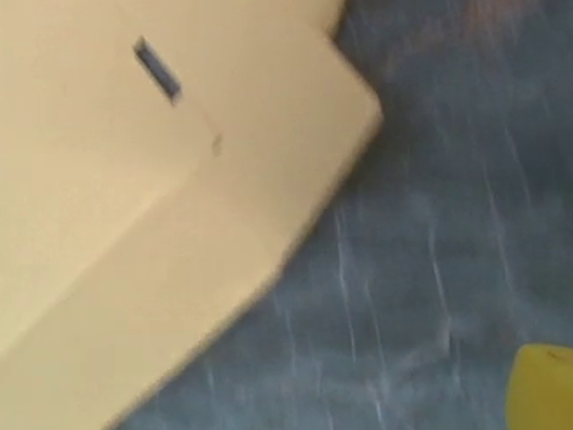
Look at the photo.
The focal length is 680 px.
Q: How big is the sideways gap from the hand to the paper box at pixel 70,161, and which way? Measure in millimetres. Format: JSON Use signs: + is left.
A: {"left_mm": 47}
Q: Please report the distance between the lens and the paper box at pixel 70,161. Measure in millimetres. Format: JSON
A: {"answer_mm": 195}
